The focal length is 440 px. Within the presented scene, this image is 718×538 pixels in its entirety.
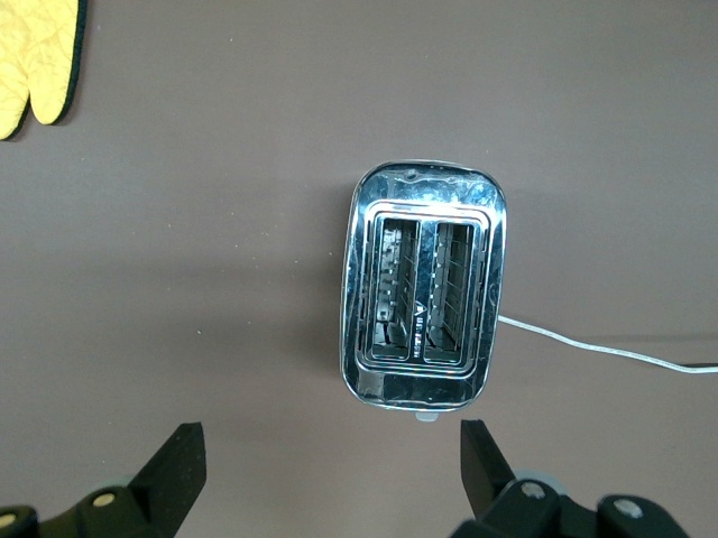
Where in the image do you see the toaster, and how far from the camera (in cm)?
[420, 294], 42.7 cm

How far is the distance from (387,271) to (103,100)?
44.9cm

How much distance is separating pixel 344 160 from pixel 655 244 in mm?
443

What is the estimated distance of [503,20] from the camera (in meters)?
0.566

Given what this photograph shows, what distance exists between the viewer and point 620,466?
0.630m

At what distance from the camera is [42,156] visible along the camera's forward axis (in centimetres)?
58.9

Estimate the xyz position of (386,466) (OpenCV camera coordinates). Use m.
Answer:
(0.037, 0.288, 0.635)

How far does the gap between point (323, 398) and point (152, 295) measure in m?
0.283

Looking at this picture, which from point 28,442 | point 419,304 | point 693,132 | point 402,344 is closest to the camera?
point 419,304

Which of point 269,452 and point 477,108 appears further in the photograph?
point 269,452

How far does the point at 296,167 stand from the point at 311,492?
0.473 meters

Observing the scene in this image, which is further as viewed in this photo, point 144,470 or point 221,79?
point 221,79

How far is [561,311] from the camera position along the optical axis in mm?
606

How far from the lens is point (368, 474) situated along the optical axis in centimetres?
63.7

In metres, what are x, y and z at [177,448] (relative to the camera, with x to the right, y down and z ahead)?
(-0.057, 0.056, 0.135)

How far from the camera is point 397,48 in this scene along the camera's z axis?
571mm

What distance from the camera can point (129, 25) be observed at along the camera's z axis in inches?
22.54

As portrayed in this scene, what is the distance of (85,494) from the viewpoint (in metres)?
0.645
